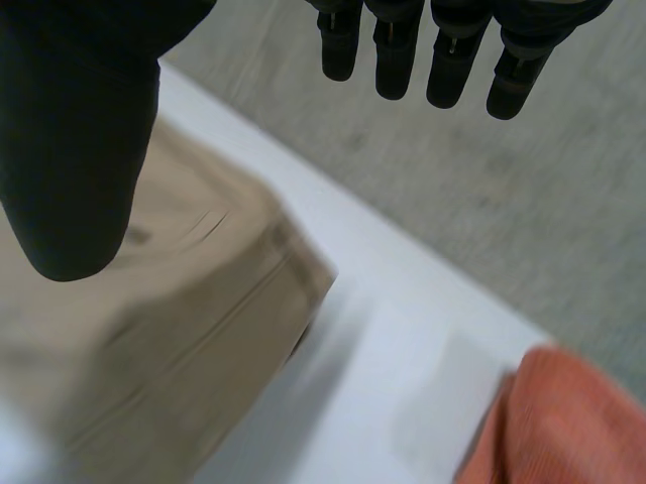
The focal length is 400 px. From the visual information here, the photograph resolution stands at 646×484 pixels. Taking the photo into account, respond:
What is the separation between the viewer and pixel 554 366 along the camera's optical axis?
32.9cm

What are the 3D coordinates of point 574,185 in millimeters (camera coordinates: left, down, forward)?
(-333, -70, 515)

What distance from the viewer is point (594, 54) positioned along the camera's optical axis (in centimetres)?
46.8

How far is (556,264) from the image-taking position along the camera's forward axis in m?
0.551

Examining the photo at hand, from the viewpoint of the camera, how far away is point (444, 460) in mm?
260

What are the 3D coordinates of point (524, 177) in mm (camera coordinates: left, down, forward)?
(-276, -82, 532)

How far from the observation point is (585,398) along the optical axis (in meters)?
0.311

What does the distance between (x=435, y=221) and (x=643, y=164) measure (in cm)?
25.8

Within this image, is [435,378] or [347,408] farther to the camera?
[435,378]

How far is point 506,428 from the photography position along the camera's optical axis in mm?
274

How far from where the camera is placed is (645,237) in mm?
506

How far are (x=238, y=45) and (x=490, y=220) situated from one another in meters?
0.458

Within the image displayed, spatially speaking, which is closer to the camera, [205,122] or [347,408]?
[347,408]

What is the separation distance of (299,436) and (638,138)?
0.529 metres

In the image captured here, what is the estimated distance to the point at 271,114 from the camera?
0.624m

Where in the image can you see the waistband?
[183,304]

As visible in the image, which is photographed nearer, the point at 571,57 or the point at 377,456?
the point at 377,456

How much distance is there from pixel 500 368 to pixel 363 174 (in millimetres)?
326
